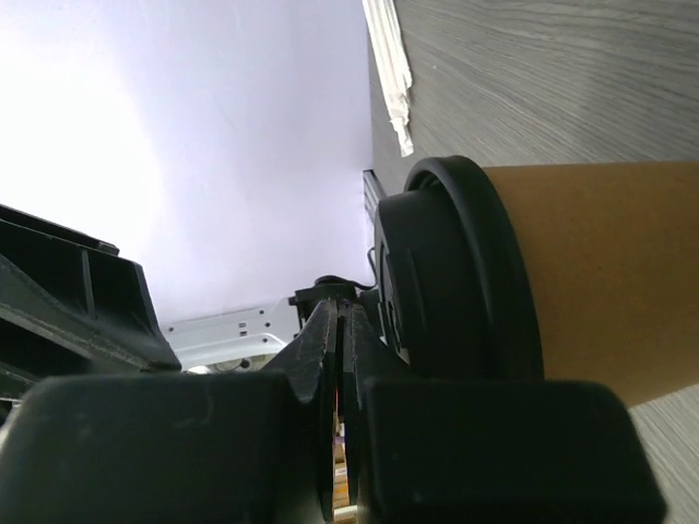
**Question:** depth of the brown cup wall at <612, 273>
In cm, please. A rough figure will do.
**Answer:** 9 centimeters

**Question:** Going by depth from the camera, is the spot at <363, 85> the nearer one relative to the lid at <459, 273>? (Y/N)
**Answer:** N

**Question:** Please determine whether the spot at <58, 19> is closer to the camera than the spot at <522, 299>. (Y/N)
**Answer:** N

**Question:** Ranking the spot at <391, 154> and the spot at <627, 80> by distance from the camera, which comes out farther?
**Answer:** the spot at <391, 154>

**Question:** is the camera less than 20 centimeters away from the spot at <197, 343>
(Y/N)
**Answer:** N

**Question:** Find the depth of the spot at <39, 27>. In cm, please. A rough figure will do.
**Answer:** 57 centimeters

